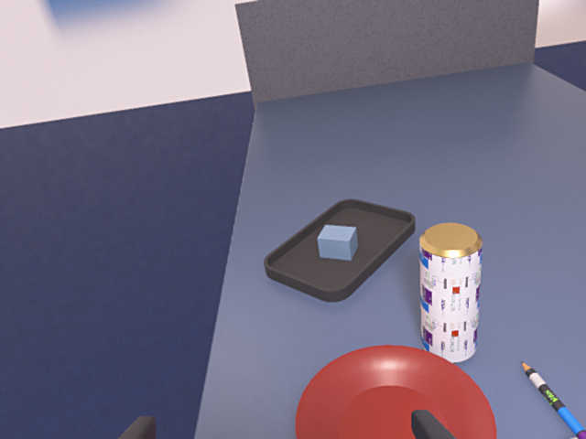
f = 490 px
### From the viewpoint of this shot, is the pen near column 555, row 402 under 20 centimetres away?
No

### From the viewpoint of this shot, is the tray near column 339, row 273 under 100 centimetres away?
Yes

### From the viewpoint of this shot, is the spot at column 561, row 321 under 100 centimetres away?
Yes

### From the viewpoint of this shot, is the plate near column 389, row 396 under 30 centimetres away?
No

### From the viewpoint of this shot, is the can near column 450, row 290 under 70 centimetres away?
Yes

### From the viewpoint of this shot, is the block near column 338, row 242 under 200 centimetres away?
Yes

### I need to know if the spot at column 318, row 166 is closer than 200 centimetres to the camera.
Yes

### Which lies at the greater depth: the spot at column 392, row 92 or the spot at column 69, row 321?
The spot at column 69, row 321

